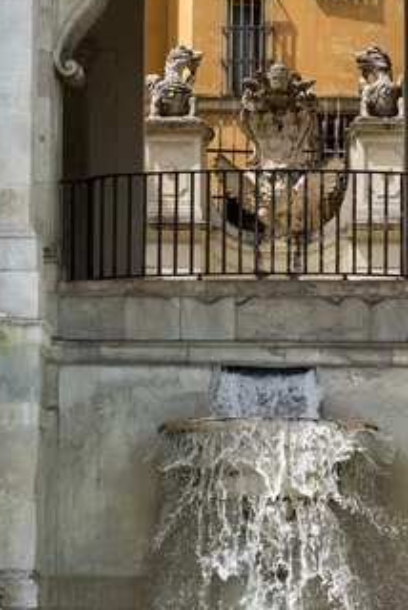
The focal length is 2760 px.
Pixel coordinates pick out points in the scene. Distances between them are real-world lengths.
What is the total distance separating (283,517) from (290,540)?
0.66 ft

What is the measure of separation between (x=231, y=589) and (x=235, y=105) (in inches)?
1059

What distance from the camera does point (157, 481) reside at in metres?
24.0

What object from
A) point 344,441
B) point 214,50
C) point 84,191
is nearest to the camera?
point 344,441

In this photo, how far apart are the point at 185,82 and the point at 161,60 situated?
1205 cm

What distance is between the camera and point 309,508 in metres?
23.1

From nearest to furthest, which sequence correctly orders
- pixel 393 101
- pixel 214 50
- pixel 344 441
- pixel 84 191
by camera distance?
pixel 344 441, pixel 84 191, pixel 393 101, pixel 214 50

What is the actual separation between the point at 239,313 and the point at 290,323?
46 cm

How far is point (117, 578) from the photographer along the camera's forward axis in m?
23.9

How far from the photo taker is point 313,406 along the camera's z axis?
23.9m

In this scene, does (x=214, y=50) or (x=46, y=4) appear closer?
(x=46, y=4)

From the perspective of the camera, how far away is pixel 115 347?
79.3ft

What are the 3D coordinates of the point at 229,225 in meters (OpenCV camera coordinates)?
(0.34, -1.05, 36.71)

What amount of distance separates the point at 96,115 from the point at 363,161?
10.5m

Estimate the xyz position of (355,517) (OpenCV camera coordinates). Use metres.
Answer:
(1.30, 1.82, 23.60)

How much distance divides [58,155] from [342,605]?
4.90 metres

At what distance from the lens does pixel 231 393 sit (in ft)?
78.8

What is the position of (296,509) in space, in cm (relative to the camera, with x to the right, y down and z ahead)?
(77, 172, 2313)

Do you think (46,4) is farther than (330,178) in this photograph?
No

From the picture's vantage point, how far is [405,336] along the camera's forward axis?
24.2 meters

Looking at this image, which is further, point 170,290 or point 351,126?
point 351,126

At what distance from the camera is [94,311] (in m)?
24.4

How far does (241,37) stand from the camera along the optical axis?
51.9 meters
